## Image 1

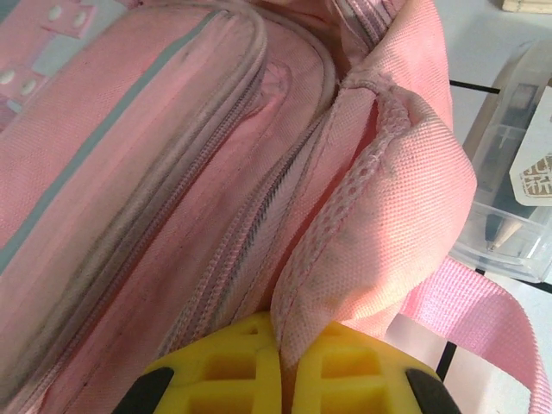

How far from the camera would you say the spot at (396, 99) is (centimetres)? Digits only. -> 9.4
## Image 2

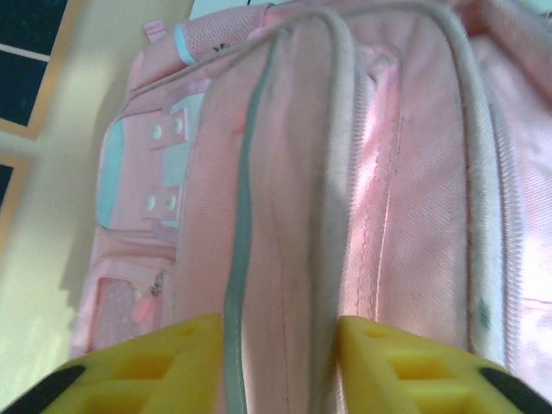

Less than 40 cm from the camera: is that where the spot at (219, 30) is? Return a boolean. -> True
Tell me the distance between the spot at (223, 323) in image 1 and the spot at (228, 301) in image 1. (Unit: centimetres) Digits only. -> 0.6
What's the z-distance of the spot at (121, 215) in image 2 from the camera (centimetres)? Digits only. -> 30.8
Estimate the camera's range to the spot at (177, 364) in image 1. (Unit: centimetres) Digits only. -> 6.6
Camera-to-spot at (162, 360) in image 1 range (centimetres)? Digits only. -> 6.7
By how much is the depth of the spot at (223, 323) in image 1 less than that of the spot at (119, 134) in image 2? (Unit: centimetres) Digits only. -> 24.2
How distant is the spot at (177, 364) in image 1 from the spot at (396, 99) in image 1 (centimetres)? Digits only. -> 8.5
